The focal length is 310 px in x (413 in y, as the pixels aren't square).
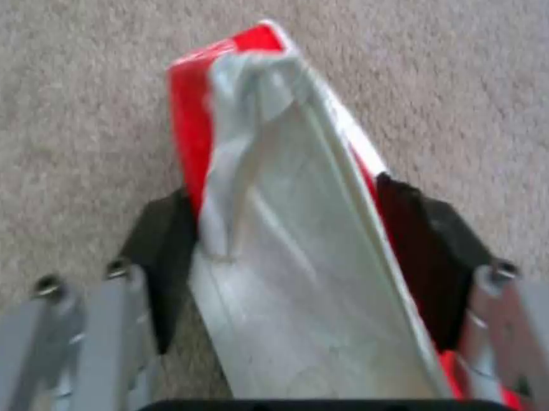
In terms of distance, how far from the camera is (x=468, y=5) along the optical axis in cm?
18.2

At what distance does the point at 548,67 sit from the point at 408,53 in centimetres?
9.0

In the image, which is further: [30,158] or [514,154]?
[514,154]

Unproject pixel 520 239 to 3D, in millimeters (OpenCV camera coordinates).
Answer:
(115, 12, 147)

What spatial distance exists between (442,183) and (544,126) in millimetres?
70

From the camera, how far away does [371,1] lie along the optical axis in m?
0.166

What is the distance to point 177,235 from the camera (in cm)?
10.5

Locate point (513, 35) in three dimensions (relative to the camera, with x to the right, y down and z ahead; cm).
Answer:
(14.0, -7.5, 18.4)

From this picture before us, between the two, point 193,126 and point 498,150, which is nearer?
point 193,126

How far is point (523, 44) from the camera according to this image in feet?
0.602

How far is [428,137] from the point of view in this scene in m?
0.157

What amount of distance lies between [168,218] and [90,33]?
3.47 inches

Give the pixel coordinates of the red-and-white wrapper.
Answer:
[289,235]

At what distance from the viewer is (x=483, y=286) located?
0.280 feet

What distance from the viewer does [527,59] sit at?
0.181 m

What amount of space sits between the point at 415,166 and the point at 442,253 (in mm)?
65

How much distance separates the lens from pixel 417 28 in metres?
0.168
